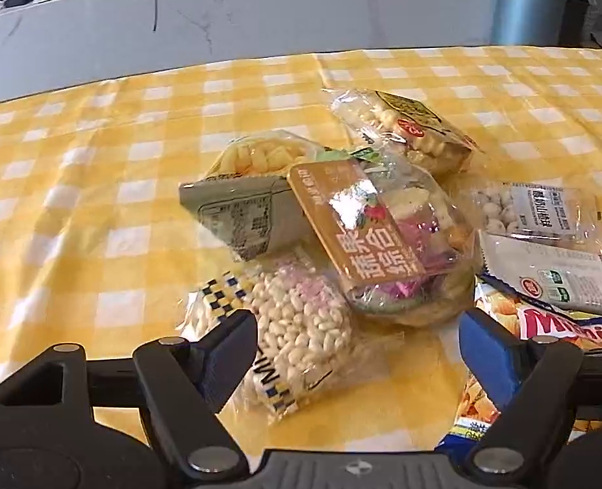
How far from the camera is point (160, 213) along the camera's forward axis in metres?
0.331

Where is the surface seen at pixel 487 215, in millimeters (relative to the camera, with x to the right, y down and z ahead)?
(122, -18, 301)

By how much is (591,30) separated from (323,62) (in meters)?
1.943

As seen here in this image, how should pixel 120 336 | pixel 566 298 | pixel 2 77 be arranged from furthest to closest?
pixel 2 77, pixel 120 336, pixel 566 298

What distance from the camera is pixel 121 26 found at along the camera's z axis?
132.0 centimetres

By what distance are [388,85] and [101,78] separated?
1.260 metres

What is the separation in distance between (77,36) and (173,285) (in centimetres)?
137.4

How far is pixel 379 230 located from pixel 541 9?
155.0 centimetres

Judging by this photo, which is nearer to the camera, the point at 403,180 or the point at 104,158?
the point at 403,180

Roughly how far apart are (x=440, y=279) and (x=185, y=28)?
55.16 inches

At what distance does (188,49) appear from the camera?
1.423m

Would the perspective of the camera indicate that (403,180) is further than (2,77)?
No

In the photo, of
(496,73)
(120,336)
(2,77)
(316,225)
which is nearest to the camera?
(316,225)

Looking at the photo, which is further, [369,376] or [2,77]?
[2,77]

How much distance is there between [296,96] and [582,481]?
439 millimetres

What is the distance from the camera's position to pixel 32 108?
1.521ft

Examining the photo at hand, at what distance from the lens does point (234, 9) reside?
53.91 inches

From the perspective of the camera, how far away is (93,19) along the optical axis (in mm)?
1281

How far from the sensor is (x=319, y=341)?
0.743 ft

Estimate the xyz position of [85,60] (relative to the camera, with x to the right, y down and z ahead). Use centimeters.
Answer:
(-70.5, -56.6, 136.2)

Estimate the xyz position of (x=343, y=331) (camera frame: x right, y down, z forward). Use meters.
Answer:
(0.020, 0.042, 0.232)

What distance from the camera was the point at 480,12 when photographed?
148.9 centimetres

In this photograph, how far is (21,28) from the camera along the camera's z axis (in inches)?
48.75
